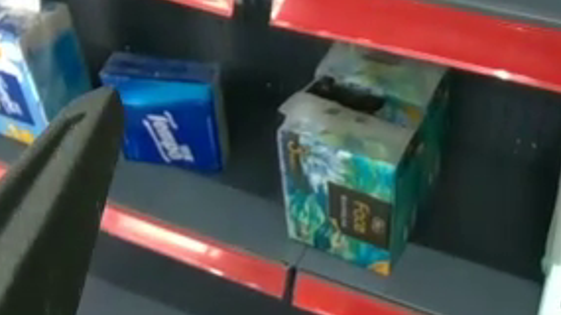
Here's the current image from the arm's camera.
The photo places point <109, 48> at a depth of 104.2 cm.
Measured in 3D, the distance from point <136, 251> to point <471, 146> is 65.5 cm.
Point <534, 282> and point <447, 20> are 41.7 cm apart.
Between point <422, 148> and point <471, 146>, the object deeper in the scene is point <471, 146>.
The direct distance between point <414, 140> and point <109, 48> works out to 58.2 cm.
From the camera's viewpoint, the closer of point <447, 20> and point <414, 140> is point <447, 20>.
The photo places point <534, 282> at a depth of 73.8 cm.
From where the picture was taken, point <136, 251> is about 122.5 cm away.
